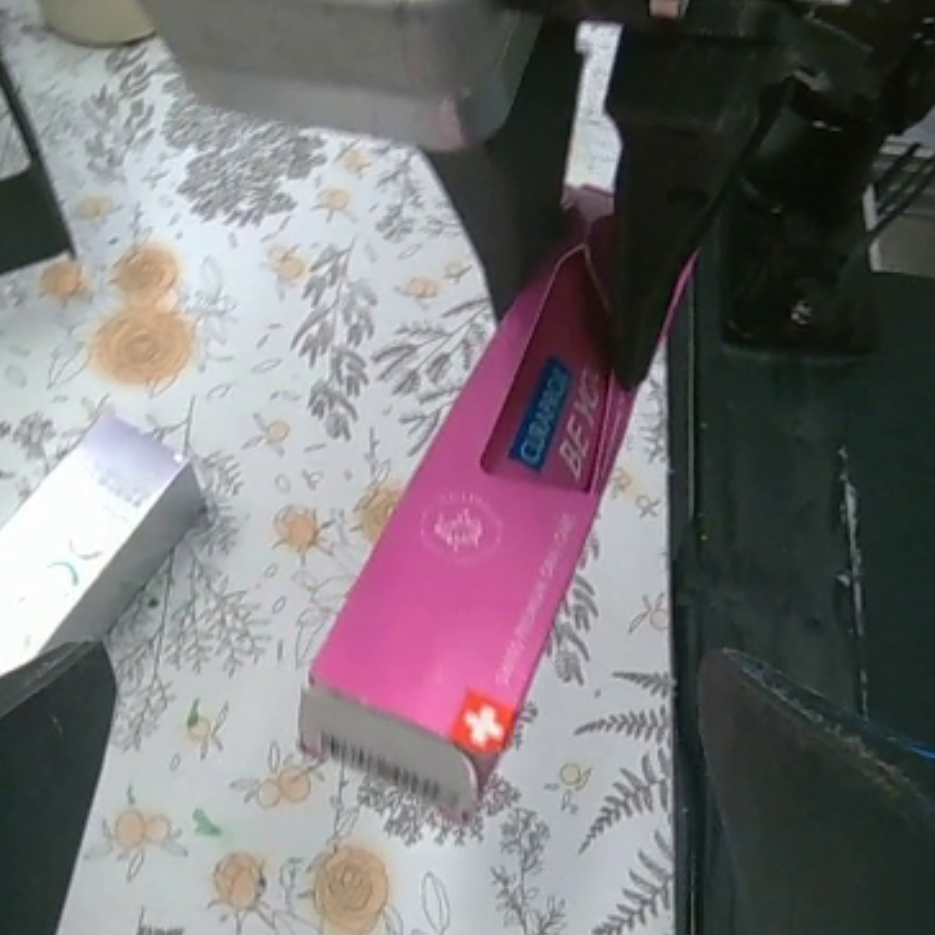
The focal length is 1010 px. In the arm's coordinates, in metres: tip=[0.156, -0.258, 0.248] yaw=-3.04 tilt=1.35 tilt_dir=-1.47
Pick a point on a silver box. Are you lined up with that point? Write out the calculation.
Silver box: pixel (37, 576)
Going straight down, the gripper lands at: (401, 718)
Error right in the picture: about -0.131 m
Error up in the picture: about 0.104 m
Picture right, in the arm's axes = (cos(yaw), sin(yaw)) = (cos(-3.04), sin(-3.04)) = (-0.995, -0.101)
Picture up, in the arm's axes = (-sin(yaw), cos(yaw)) = (0.101, -0.995)
Move = error right * picture right + error up * picture up = -0.131 * (-0.995, -0.101) + 0.104 * (0.101, -0.995) = (0.141, -0.090) m
Goal = tip + move = (0.156, -0.258) + (0.141, -0.090) = (0.297, -0.348) m
Distance to move = sqrt(0.141^2 + (-0.090)^2) = 0.167 m
Lined up (within 0.02 m)? 0.167 >= 0.02, so no
